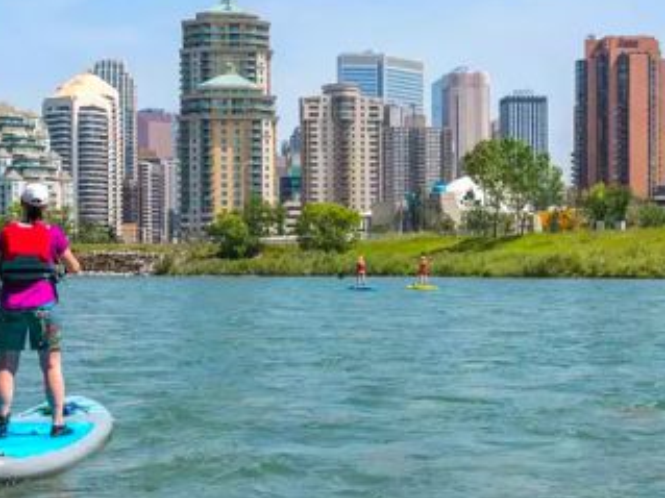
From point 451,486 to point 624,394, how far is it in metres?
9.60

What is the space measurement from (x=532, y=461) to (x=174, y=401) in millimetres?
8550

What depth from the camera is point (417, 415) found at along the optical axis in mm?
18901

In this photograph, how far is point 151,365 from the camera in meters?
29.0

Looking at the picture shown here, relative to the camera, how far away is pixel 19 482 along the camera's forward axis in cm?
1300

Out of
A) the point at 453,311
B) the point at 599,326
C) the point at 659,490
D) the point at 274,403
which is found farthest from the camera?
the point at 453,311

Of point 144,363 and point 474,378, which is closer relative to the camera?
point 474,378

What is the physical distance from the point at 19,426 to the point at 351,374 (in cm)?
1237

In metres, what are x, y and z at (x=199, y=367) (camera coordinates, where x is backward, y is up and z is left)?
(-28.20, -2.70, 3.01)

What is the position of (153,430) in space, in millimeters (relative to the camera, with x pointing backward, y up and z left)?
(-17436, -2542, 2500)

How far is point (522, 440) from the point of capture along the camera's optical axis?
16129 mm

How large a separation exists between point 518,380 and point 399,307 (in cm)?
3550

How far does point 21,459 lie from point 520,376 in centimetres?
1430

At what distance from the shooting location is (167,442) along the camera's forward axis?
16.2 metres

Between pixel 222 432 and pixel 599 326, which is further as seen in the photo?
pixel 599 326

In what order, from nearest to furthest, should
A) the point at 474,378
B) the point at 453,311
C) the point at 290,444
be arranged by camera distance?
1. the point at 290,444
2. the point at 474,378
3. the point at 453,311

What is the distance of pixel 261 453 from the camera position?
50.0 feet

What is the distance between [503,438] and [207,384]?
359 inches

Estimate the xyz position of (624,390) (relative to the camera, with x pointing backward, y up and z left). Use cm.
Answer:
(-2222, -258, -530)

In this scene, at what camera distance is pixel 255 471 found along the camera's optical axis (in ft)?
45.3

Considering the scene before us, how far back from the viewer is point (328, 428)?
17.5 m

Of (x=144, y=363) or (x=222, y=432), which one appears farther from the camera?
(x=144, y=363)

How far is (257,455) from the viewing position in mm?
15071
